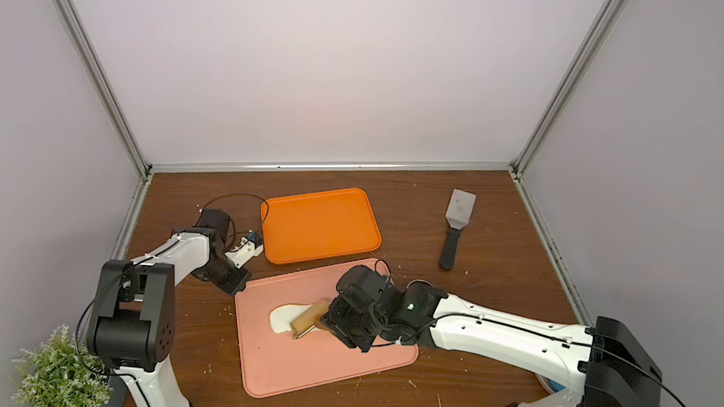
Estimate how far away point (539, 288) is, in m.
0.984
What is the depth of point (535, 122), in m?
1.143
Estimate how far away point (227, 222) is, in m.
0.863
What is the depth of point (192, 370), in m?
0.861
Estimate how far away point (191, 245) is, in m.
0.665
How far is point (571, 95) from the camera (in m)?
1.027
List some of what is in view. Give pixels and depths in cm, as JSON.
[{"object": "orange plastic tray", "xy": [323, 225], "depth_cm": 112.9}, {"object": "small green potted plant", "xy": [64, 380], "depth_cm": 66.9}, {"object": "black handled metal spatula", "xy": [459, 211], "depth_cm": 112.4}]
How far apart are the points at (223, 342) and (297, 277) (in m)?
0.227
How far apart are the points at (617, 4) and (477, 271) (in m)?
0.665
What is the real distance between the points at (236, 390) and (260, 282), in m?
0.248
